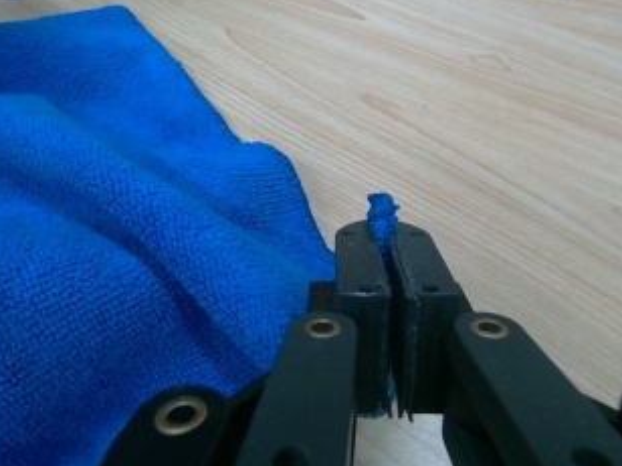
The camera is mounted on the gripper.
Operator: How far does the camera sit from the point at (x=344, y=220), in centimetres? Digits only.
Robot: 17
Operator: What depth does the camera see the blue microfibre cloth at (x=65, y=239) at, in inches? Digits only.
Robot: 6
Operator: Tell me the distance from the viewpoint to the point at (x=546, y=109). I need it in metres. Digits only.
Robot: 0.19
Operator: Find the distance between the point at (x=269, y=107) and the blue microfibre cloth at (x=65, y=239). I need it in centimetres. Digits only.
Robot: 10
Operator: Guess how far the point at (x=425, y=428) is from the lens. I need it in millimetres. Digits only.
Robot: 128
